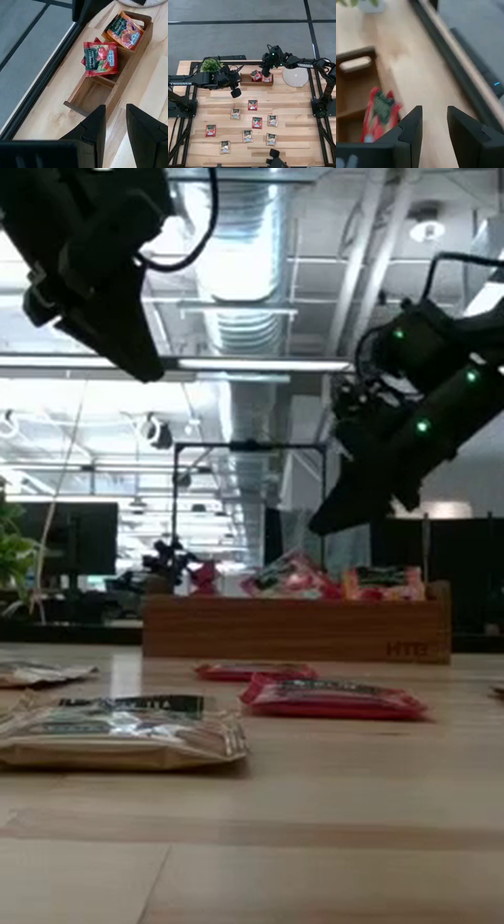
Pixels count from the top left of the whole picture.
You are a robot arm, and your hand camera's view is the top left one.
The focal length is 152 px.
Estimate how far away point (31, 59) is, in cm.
162.0
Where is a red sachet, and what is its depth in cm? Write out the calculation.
Location: (101, 58)
Endpoints: (97, 38), (101, 75)
Apparent size = √((101 - 97)² + (75 - 38)²) = 37 px
Physical size ≈ 7.6 cm
Distance from the camera = focal length × physical size / apparent size = 152 × 7.6 / 37 = 31.2 cm
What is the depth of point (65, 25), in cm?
170.2
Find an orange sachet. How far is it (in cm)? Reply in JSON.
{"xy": [124, 31], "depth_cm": 31.6}
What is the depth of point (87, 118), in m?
0.082
